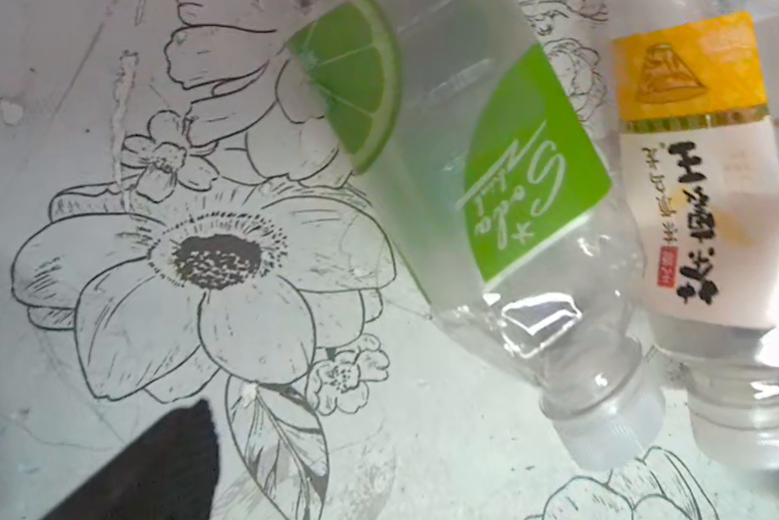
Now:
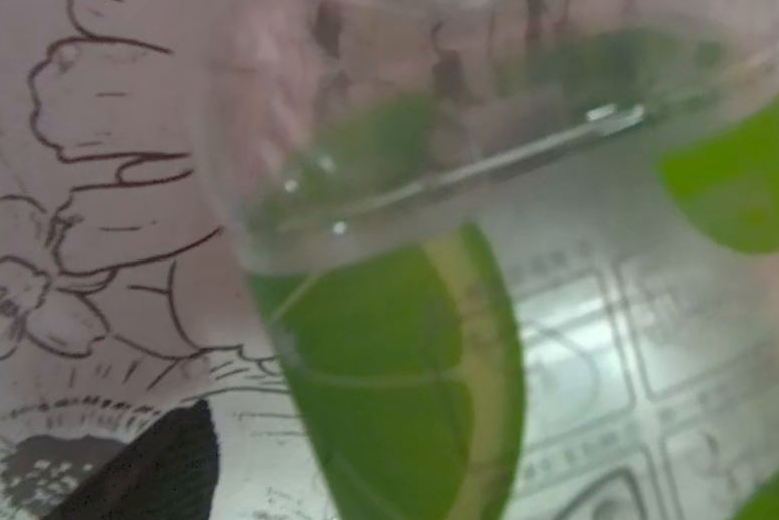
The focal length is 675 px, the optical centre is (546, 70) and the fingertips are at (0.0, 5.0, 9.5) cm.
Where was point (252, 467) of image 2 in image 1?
[304, 241]
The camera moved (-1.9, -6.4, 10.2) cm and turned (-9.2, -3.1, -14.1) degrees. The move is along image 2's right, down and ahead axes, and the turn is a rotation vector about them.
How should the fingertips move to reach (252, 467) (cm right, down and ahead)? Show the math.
Match in image 1: (304, 241)
Lens distortion: small
With the camera's turn undone = (304, 241) rotated by (9.2, 3.1, 14.1) degrees = (329, 72)
Parallax in y = 72 - 467 = -395 px
Pixels from centre = 72 - 70 = 2 px
Depth = (focal length * move down - pixels from centre * move ahead) / parallax = (675 * (-6.4) - 2 * 10.2) / (-395) = (-4320 - 20.4) / (-395) = -4340.4 / (-395) = 11.0 cm
Right of the camera ~ -4.8 cm
Down from the camera ~ 6.1 cm
Offset = (right, down, depth) - fingertips = (-4.8, 6.1, 11.0) - (0.0, 5.0, 9.5) = (-4.8, 1.1, 1.5) cm
Between the fingers? maybe
